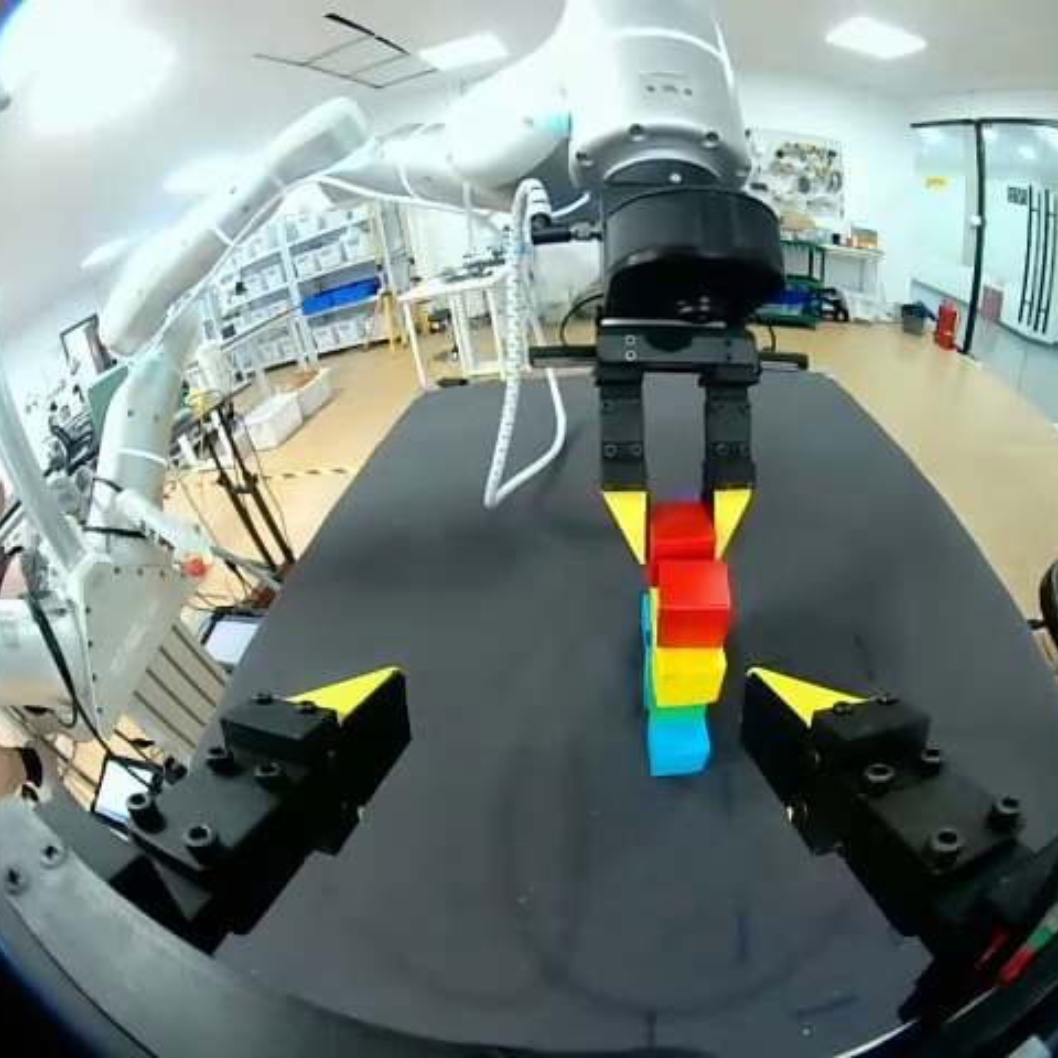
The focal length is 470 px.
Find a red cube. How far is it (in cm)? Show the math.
Position in the image: (693, 585)
Endpoints: (694, 560), (694, 646)
Apparent size = 646 - 560 = 86 px
Physical size: about 3.8 cm
Distance = focal length * physical size / apparent size = 470 * 3.8 / 86 = 20.8 cm
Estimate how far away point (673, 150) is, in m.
0.166
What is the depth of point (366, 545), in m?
0.420
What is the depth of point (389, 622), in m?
0.341
